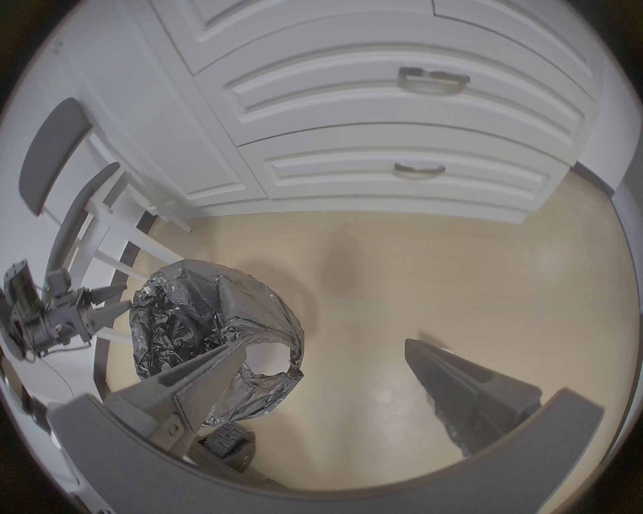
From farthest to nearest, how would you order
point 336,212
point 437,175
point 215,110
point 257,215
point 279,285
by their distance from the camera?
point 257,215
point 336,212
point 279,285
point 437,175
point 215,110

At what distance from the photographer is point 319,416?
293mm

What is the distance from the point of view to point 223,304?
0.179 metres

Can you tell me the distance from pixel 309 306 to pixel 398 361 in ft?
0.778

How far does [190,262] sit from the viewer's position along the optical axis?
0.224 m

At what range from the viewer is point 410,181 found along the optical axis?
0.352 m

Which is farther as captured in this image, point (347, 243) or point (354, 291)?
point (347, 243)

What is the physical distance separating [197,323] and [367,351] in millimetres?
342

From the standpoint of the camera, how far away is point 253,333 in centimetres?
16.7

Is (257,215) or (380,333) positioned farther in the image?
(257,215)

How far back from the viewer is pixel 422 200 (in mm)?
402

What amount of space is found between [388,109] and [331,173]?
0.188 metres

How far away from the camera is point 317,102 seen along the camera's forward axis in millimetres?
236

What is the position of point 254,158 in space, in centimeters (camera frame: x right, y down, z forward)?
(-16.0, -23.6, 36.5)

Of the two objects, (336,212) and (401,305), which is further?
(336,212)

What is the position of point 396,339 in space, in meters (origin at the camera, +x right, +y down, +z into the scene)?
(0.163, 0.179, 0.336)

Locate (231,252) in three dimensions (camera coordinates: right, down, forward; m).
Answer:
(-0.308, -0.017, 0.555)

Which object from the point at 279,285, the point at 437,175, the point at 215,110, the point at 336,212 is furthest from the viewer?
the point at 336,212

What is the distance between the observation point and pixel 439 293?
35.3 cm

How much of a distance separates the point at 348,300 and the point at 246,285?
25.2 cm

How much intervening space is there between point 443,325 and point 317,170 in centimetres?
45.3

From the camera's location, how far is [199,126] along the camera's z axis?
0.283 m

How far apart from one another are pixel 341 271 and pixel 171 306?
0.372m
